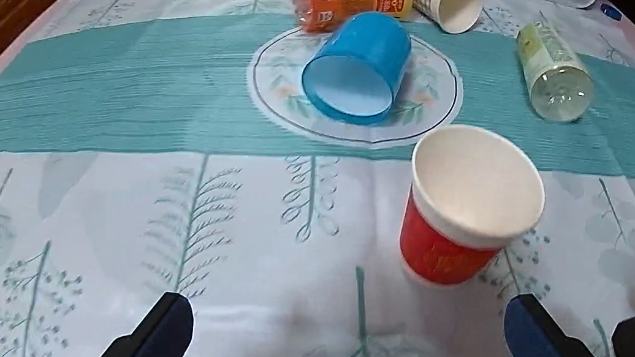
In this shot, the vertical image direction of the blue plastic cup near x=351, y=81 with respect to the red paper cup near x=477, y=191 is up.
Pushing the red paper cup near x=477, y=191 to the blue plastic cup near x=351, y=81 moves it, in depth from the camera, farther
Horizontal move in the image needed to bring the blue plastic cup near x=351, y=81 to the red paper cup near x=477, y=191: right.
